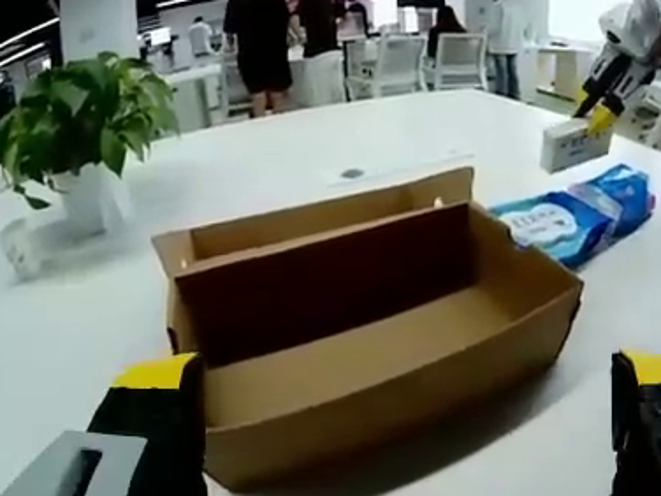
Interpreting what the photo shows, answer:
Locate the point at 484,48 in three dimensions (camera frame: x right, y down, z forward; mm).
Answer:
(1302, -1750, 2722)

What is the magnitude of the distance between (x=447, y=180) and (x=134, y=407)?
380mm

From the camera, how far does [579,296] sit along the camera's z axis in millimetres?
226

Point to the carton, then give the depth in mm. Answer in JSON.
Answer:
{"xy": [573, 143], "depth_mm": 396}

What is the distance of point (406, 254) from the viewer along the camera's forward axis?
348 mm

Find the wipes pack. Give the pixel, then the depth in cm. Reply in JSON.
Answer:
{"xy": [582, 208], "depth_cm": 39.9}

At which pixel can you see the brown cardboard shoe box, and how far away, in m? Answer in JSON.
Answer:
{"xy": [363, 322], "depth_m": 0.352}

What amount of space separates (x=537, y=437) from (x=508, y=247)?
0.167m

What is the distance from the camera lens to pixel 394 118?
0.945m

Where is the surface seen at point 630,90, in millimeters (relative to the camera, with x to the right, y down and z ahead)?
(366, -189, 318)

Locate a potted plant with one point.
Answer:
[81,129]

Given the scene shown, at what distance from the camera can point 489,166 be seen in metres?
0.624

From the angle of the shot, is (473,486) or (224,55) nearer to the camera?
(473,486)

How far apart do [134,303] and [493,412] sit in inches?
15.98

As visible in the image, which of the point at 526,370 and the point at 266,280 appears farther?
the point at 266,280

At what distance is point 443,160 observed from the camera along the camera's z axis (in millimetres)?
665

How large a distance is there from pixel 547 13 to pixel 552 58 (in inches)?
50.38

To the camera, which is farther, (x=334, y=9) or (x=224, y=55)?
(x=224, y=55)

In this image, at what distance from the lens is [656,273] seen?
315 mm

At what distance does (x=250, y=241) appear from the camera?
457 millimetres

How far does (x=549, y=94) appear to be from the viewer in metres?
4.110
